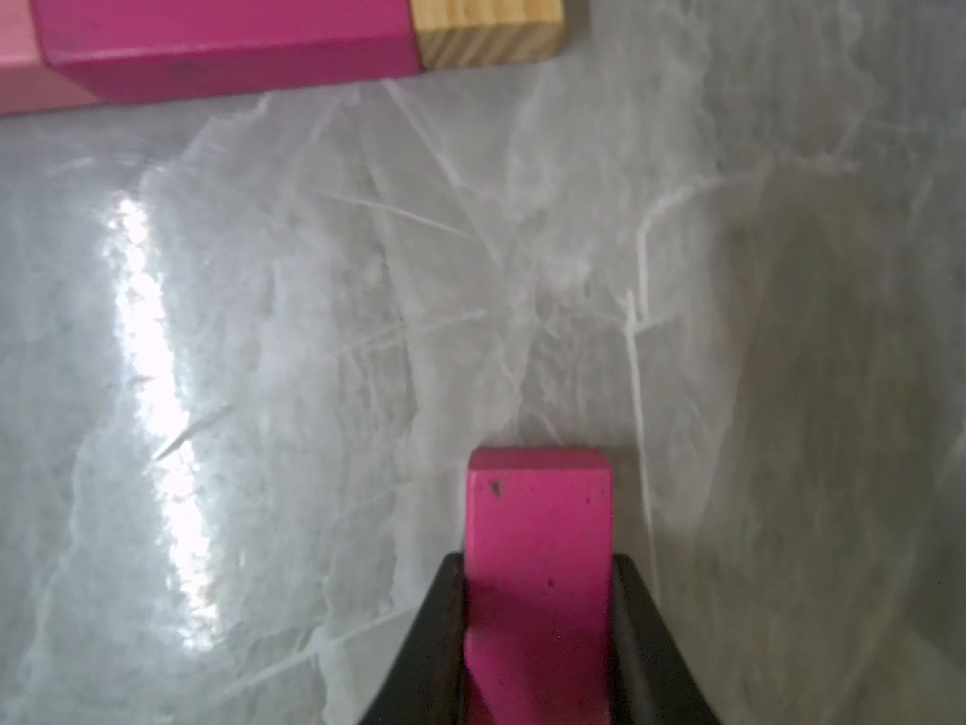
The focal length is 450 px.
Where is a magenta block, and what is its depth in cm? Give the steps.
Position in the image: (539, 495)
Edge pixels: (467, 586), (609, 586)
Span in pixels = 609 - 467 = 142 px
Physical span ~ 2.7 cm
Depth = focal length * physical span / span in pixels = 450 * 2.7 / 142 = 8.6 cm
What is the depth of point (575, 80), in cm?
10.1
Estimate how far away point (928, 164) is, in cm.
11.6
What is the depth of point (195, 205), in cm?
9.0
